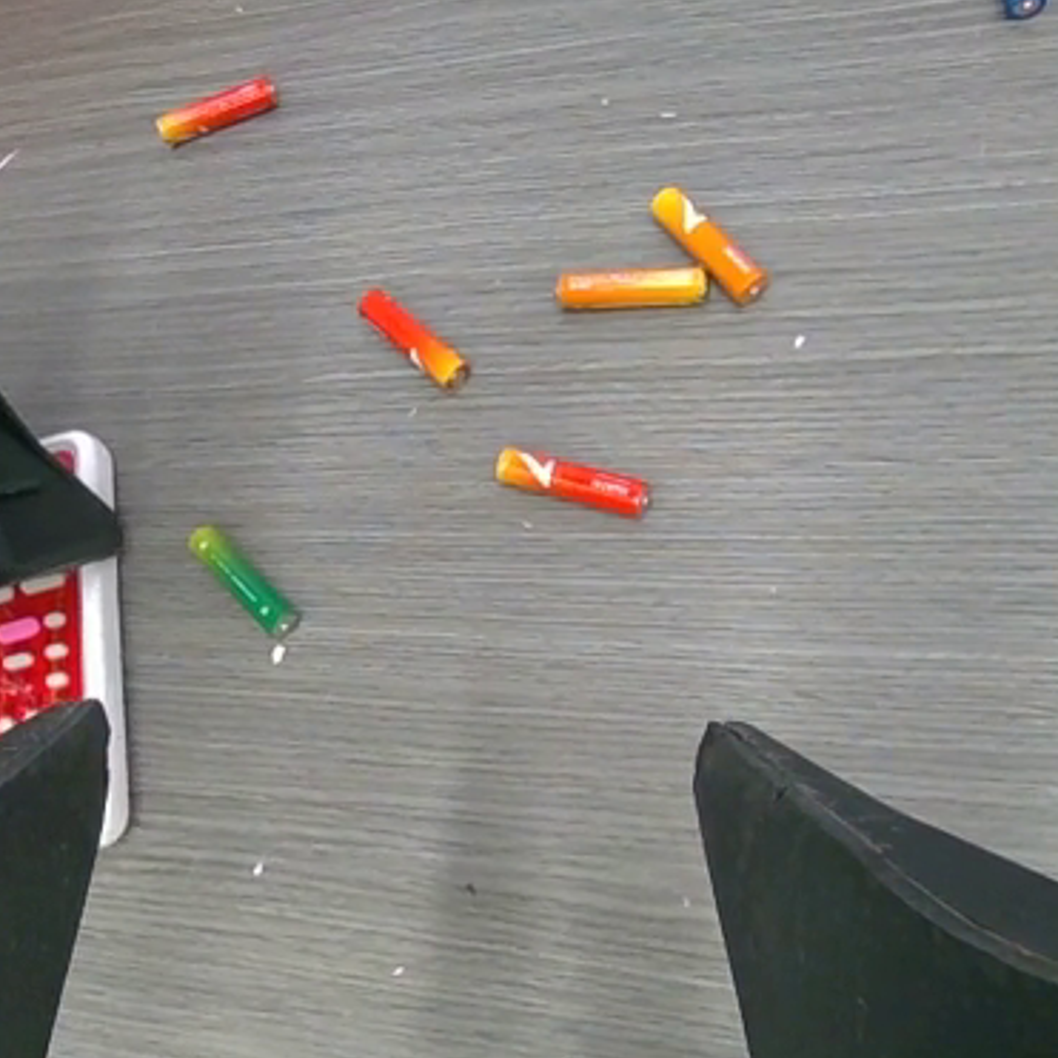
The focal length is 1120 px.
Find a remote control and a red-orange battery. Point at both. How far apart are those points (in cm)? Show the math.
Remote control: at (35, 640), depth ≈ 33.2 cm
Red-orange battery: at (523, 469), depth ≈ 31.3 cm
Offset across the image ≈ 15.1 cm
Depth offset = 33.2 - 31.3 = 1.9 cm
Straight-line distance = √(offset across the image² + depth offset²) = √(15.1² + 1.9²) = 15.2 cm
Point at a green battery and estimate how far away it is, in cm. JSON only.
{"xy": [221, 554], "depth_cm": 33.4}
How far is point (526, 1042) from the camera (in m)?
0.276
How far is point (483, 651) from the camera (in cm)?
31.0
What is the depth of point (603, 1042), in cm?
27.1
